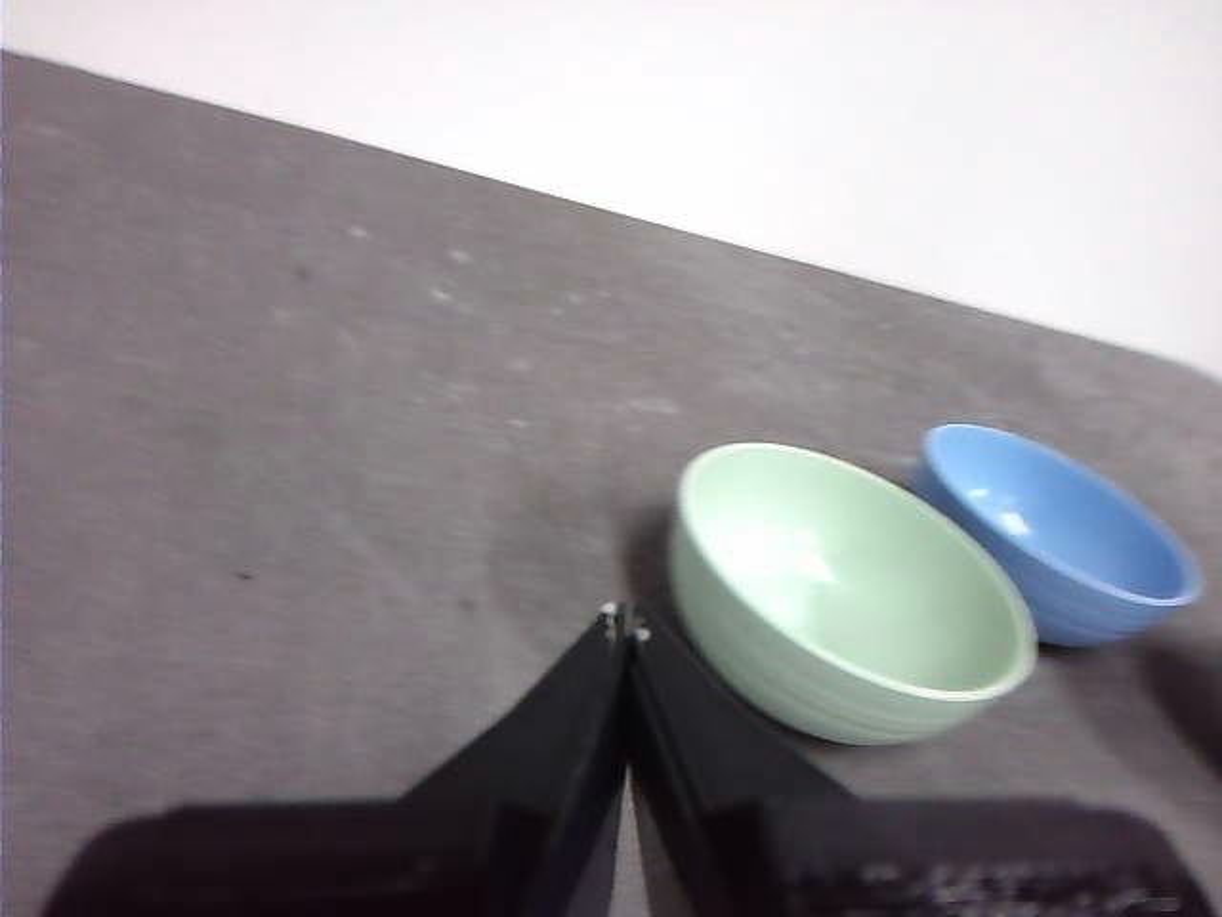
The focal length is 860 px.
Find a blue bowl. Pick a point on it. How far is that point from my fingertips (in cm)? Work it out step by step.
Where the fingertips would meet: at (624, 634), depth: about 13.3 cm
Blue bowl: at (1062, 530), depth: about 47.6 cm
Forward = object depth - fingertip depth = 47.6 - 13.3 = 34.3 cm
Right of the fingertips: about 23.9 cm
Down from the fingertips: about 1.2 cm
Total distance = sqrt(forward^2 + right^2 + down^2) = sqrt(34.3^2 + 23.9^2 + 1.2^2) = 41.8 cm
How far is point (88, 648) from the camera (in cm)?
24.5
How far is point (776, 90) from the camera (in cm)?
76.9
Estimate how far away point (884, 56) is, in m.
0.77
